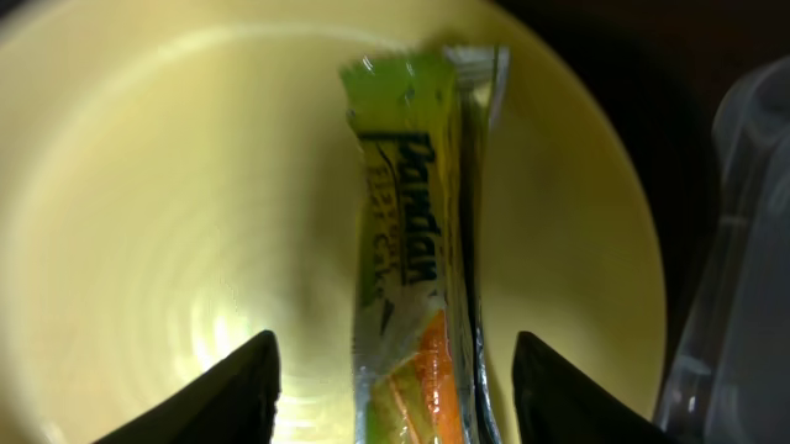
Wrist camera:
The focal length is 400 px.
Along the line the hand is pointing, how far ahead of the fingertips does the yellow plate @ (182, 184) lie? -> 3.3 cm
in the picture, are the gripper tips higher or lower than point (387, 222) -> lower
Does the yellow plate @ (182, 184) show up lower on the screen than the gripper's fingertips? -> no
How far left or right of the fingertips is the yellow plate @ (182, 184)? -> 5.8 cm left
